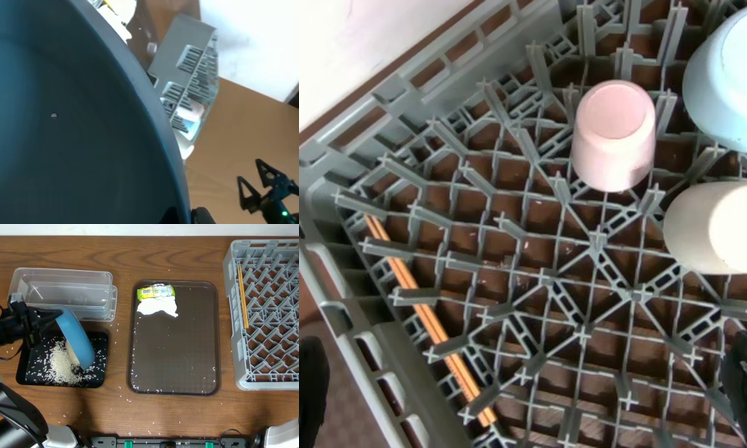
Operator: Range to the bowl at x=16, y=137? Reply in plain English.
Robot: About 134 mm from the camera.
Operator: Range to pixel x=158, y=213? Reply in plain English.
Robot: About 109 mm from the camera.
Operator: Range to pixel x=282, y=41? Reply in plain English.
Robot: About 777 mm from the camera.
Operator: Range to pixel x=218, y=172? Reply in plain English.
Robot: About 1114 mm from the camera.
